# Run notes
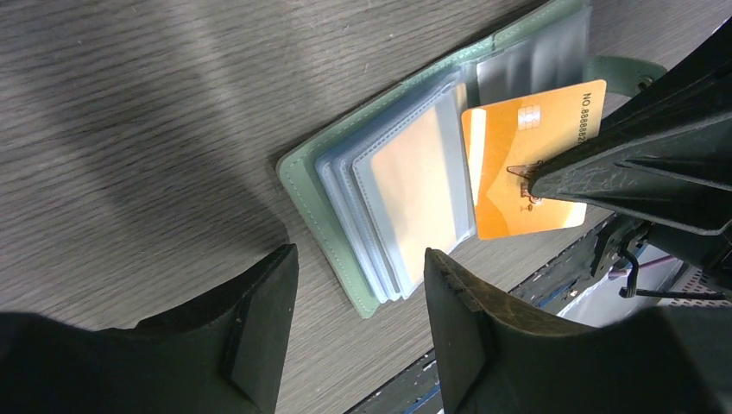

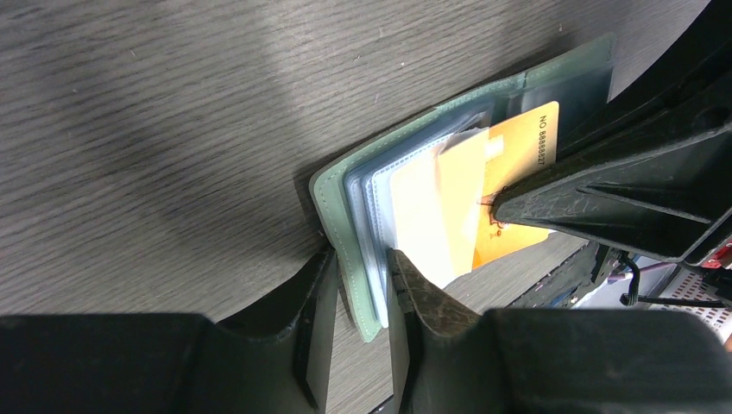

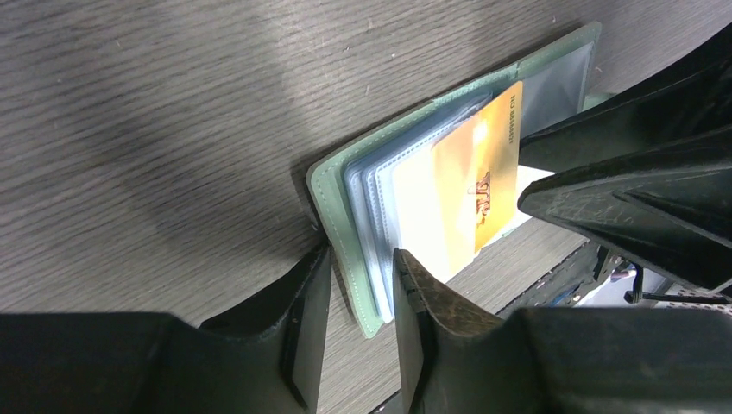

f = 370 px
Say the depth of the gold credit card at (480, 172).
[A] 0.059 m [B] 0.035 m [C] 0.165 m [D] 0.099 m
C
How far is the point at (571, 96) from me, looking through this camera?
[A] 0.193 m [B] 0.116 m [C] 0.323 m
A
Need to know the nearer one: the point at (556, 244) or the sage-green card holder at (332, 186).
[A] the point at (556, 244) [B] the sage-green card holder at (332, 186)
B
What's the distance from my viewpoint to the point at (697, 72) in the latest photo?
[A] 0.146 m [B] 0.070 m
A
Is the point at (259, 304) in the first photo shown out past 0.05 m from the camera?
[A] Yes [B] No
A
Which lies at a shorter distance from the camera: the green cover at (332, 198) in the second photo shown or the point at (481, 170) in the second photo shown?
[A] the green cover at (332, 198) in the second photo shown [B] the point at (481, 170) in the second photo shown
A
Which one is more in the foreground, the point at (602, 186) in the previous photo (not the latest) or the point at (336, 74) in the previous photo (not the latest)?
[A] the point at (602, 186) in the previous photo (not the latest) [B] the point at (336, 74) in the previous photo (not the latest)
B
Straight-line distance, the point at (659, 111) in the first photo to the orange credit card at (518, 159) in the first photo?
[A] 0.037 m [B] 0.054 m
B
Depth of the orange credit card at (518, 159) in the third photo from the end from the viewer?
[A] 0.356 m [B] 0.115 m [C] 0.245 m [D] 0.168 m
D
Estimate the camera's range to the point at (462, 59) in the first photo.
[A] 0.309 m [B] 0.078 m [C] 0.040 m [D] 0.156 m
D
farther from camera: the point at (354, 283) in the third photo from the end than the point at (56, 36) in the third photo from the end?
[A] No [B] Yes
B
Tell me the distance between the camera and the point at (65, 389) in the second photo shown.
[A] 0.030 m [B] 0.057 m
A
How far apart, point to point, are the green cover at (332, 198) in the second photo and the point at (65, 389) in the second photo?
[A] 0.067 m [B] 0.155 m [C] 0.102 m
C
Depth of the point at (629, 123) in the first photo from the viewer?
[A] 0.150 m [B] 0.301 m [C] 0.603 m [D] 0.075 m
A
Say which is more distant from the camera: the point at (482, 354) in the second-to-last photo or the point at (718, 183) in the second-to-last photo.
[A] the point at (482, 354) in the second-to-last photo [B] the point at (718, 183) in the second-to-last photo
B
